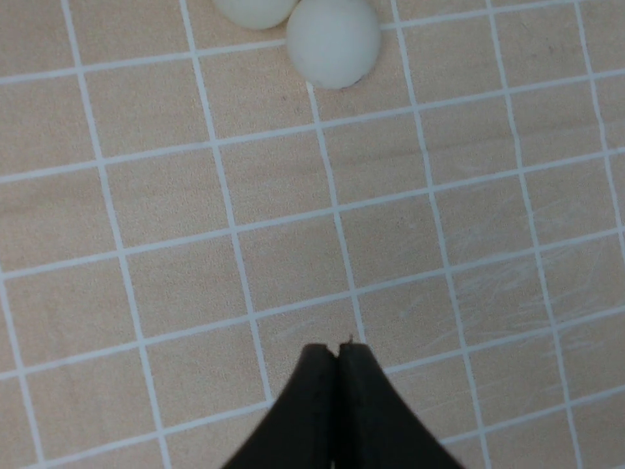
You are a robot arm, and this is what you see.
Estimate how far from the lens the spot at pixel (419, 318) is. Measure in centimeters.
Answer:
Roughly 27.4 centimeters
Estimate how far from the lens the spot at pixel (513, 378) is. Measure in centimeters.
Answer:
Roughly 28.2 centimeters
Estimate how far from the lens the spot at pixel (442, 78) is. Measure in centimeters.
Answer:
Roughly 27.8 centimeters
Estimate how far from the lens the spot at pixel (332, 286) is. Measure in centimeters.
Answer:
Roughly 26.6 centimeters
